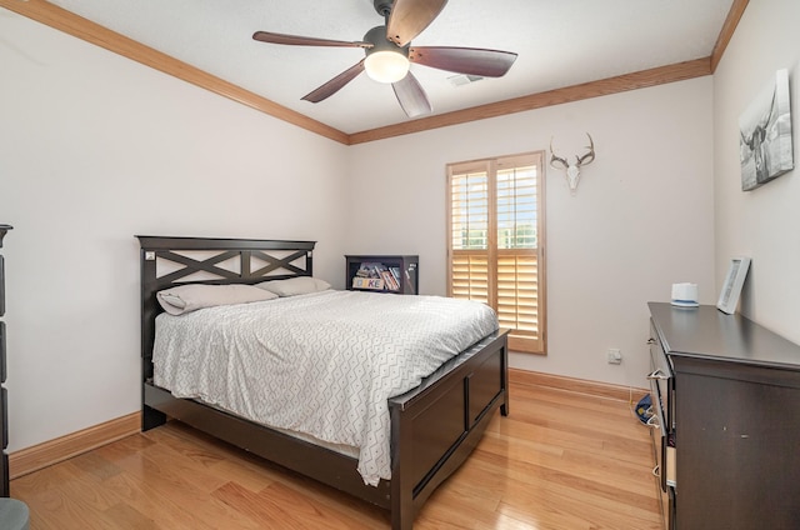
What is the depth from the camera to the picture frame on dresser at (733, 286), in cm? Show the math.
Edges: (744, 257), (726, 314)
True size across the line of sight ≈ 33.2 cm
Size in the image = √((744 − 726)² + (314 − 257)²) = 60 px
Focal length ≈ 370 px
Depth = focal length × true size / size in the image = 370 × 33.2 / 60 = 204.7 cm
